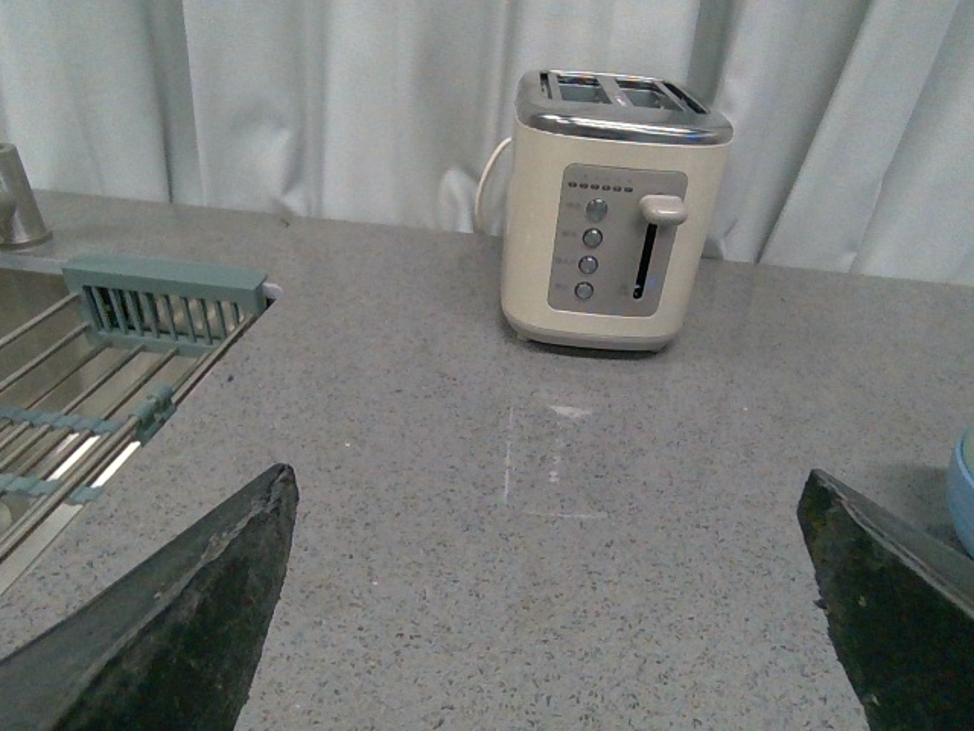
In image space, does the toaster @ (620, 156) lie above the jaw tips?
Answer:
Yes
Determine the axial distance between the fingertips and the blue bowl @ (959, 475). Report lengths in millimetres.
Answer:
Approximately 178 millimetres
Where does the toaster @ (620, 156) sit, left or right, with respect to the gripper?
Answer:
Right
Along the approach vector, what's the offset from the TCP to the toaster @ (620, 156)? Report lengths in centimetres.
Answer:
Approximately 34.2 centimetres
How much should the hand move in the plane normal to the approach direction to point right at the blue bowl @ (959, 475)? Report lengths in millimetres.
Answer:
Right: 249 millimetres and down: 146 millimetres
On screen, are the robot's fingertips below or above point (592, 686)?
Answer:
Above
